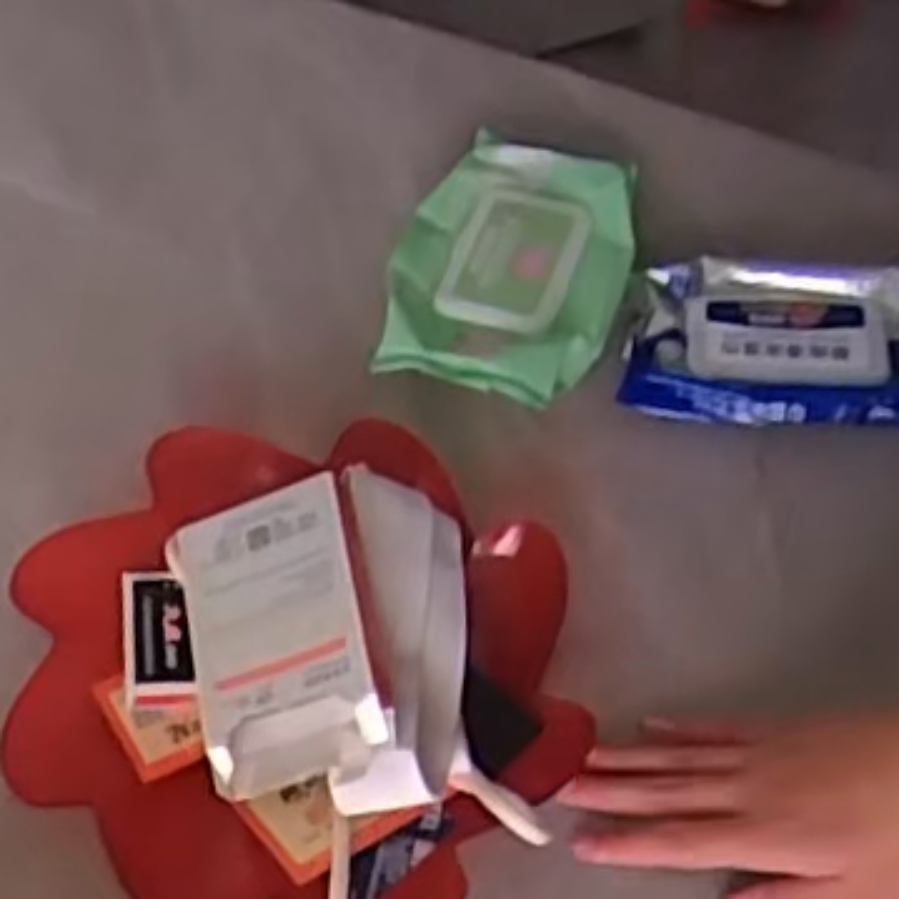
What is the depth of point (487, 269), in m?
0.703
